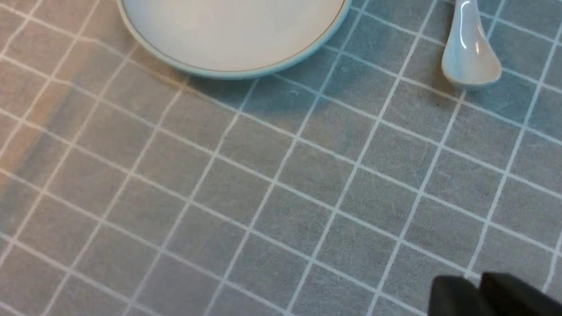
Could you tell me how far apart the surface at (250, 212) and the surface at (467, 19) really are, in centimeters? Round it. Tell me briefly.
roughly 22 cm
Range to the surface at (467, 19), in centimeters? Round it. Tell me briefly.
Approximately 39 cm.
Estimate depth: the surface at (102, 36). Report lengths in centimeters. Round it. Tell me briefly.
About 41 cm.
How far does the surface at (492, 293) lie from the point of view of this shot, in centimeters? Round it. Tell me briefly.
About 10 cm.
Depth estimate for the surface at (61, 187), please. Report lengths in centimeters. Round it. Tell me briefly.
Close to 37 cm.
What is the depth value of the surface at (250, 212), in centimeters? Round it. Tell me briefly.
35 cm.
